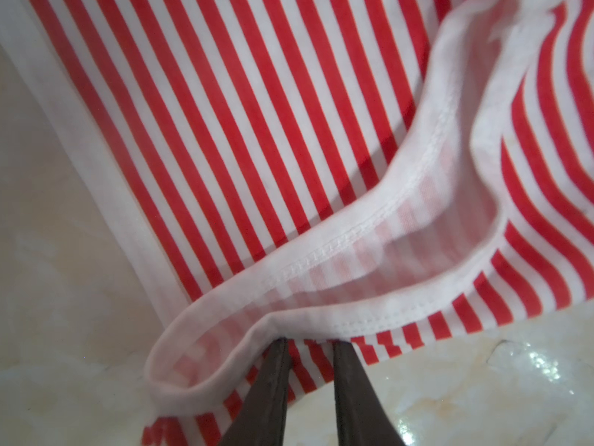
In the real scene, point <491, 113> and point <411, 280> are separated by 0.06 m, point to point.
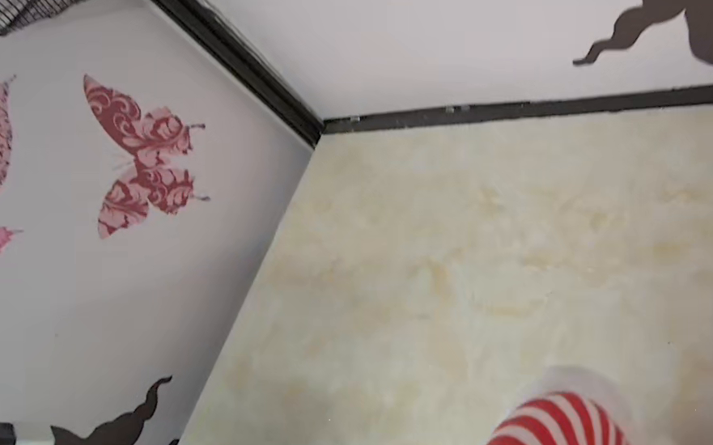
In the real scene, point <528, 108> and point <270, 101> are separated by 0.40 m, point to point.
